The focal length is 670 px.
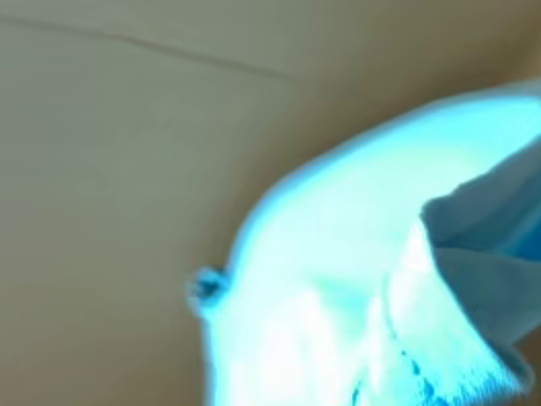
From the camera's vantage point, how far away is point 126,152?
0.600 metres

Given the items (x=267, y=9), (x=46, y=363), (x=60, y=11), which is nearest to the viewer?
(x=60, y=11)

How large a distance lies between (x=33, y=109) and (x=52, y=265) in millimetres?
188

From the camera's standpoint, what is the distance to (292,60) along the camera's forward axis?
1.889 feet

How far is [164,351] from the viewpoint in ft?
2.759

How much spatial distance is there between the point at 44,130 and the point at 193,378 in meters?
0.465

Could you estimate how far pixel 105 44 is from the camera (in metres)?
0.519

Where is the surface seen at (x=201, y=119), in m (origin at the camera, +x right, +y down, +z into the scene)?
(-0.058, -0.073, 0.596)

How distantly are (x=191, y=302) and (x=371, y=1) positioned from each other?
406 mm

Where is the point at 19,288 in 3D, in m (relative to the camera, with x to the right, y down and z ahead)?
(-0.242, 0.083, 0.685)

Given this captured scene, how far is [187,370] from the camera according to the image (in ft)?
2.914

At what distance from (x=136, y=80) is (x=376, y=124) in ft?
0.785

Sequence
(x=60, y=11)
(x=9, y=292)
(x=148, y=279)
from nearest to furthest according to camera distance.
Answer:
(x=60, y=11), (x=9, y=292), (x=148, y=279)

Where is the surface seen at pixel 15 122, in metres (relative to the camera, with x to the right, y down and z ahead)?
(-0.197, -0.063, 0.548)

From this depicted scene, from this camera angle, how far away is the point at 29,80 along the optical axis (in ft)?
1.721

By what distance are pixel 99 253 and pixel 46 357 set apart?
0.574ft

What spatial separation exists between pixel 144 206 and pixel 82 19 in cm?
20.4

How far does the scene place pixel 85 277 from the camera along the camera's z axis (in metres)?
0.701

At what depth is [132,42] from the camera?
1.718ft

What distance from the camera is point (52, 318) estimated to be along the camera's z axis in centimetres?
73.3

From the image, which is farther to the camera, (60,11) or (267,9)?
(267,9)

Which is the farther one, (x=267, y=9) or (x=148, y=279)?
(x=148, y=279)

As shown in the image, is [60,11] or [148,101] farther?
[148,101]
